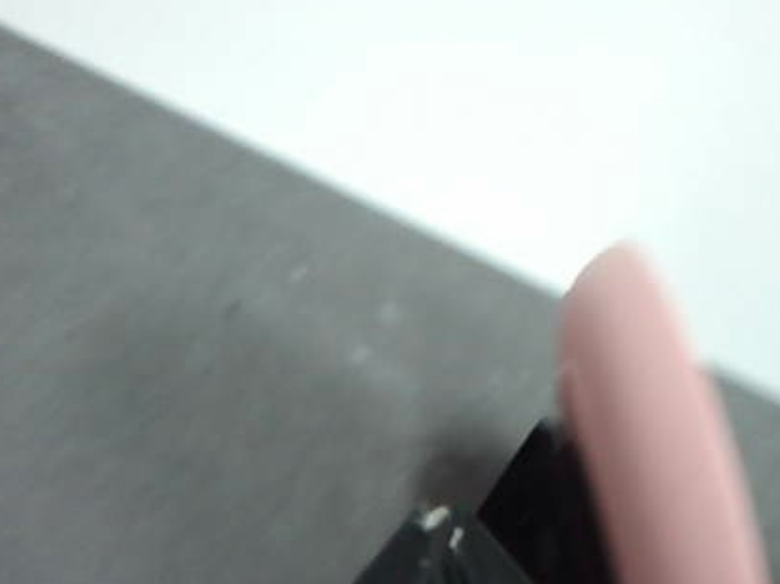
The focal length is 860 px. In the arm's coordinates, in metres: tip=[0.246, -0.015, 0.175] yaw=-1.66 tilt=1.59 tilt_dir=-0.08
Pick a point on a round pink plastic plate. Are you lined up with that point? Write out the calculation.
Round pink plastic plate: pixel (673, 520)
Spot straight below the gripper: below the picture
Error right in the picture ≈ 0.078 m
Error up in the picture ≈ 0.091 m
Picture right, in the arm's axes = (cos(yaw), sin(yaw)) = (cos(-1.66), sin(-1.66)) = (-0.089, -0.996)
Picture up, in the arm's axes = (-sin(yaw), cos(yaw)) = (0.996, -0.089)
Move = error right * picture right + error up * picture up = 0.078 * (-0.089, -0.996) + 0.091 * (0.996, -0.089) = (0.084, -0.086) m
New position = tip + move = (0.246, -0.015) + (0.084, -0.086) = (0.330, -0.101) m
Length of the move = sqrt(0.084^2 + (-0.086)^2) = 0.120 m
Lined up (within 0.02 m)? 0.120 >= 0.02, so no
